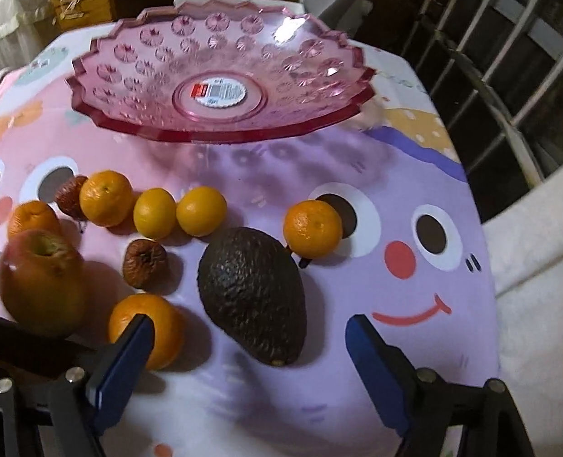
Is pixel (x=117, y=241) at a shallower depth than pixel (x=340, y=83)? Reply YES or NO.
YES.
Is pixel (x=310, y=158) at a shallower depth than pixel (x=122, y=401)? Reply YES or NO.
NO.
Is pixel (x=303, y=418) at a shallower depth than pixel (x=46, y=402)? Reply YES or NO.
NO.
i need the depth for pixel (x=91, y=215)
6.2 inches.
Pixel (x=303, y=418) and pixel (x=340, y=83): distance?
10.8 inches.
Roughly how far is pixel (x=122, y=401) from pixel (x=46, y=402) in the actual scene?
1.1 inches.
